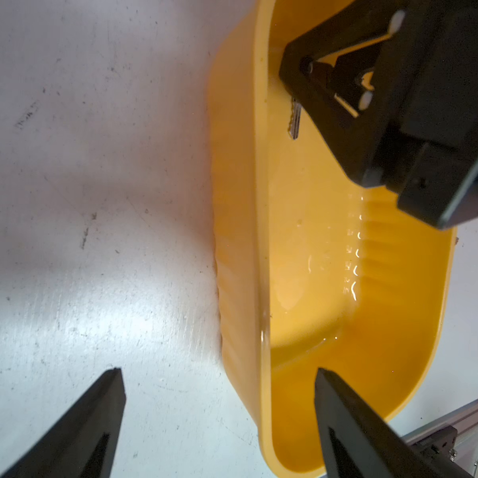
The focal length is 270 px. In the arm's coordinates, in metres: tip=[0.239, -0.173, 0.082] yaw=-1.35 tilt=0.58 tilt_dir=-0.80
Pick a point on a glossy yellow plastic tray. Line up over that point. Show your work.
Glossy yellow plastic tray: pixel (334, 269)
Where the gripper would land: (157, 307)
Error right in the image ≈ 0.148 m
Error up in the image ≈ -0.001 m
Image right, in the arm's axes = (cos(yaw), sin(yaw)) = (cos(-1.35), sin(-1.35)) = (0.219, -0.976)
Image up, in the arm's axes = (-sin(yaw), cos(yaw)) = (0.976, 0.219)
Move = error right × image right + error up × image up = 0.148 × (0.219, -0.976) + (-0.001) × (0.976, 0.219) = (0.031, -0.145) m
Target = tip + move = (0.239, -0.173) + (0.031, -0.145) = (0.270, -0.318) m
Length of the move = √(0.031² + (-0.145)²) = 0.148 m
Lined up already (within 0.02 m)? 0.148 ≥ 0.02, so no
